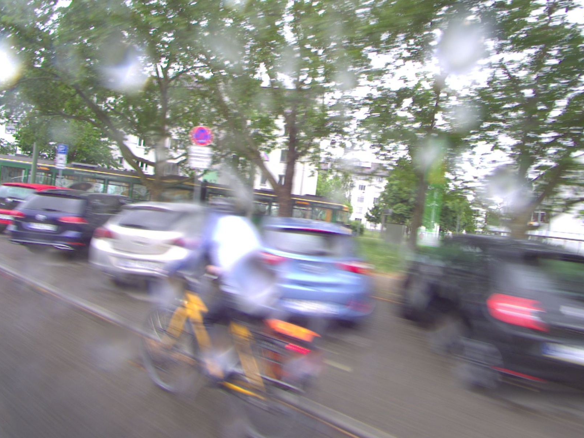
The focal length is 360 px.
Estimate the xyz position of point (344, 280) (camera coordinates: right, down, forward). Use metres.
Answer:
(0.67, 0.76, 4.57)

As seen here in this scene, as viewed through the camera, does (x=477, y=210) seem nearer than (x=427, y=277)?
No

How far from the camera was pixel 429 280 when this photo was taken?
475 centimetres

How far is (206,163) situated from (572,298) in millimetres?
10074

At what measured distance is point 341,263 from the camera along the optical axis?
4587 mm

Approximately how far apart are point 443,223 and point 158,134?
3234 centimetres

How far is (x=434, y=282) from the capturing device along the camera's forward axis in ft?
15.5

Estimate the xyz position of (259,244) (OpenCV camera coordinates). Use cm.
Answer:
(-23, 17, 256)

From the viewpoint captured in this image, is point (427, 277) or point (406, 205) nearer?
point (427, 277)

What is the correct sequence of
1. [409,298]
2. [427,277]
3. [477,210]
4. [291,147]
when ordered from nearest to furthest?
1. [427,277]
2. [409,298]
3. [291,147]
4. [477,210]

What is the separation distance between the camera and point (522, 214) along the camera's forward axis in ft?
37.9

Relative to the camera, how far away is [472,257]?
4.22 meters

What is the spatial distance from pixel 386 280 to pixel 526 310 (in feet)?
20.2

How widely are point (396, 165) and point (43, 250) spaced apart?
22014 mm

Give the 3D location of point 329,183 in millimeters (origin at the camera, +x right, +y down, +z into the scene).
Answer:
(7121, -6326, 67304)

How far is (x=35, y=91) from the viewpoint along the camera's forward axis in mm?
20327

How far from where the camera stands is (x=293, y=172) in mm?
17085

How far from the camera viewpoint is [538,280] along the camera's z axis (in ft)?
11.8

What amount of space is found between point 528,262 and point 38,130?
27003 mm

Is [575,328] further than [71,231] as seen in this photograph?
No

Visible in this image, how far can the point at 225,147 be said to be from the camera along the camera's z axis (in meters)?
23.3

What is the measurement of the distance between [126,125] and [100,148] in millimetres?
11768

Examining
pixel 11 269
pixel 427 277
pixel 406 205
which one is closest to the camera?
pixel 427 277
